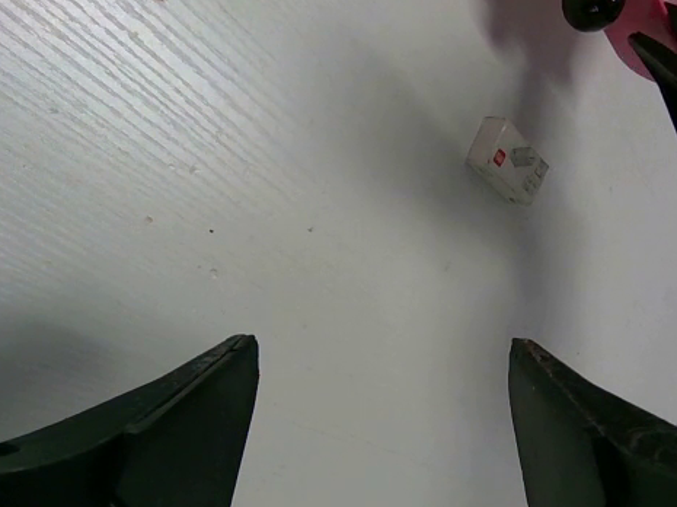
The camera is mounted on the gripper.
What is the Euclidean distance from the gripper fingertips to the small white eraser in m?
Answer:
0.214 m
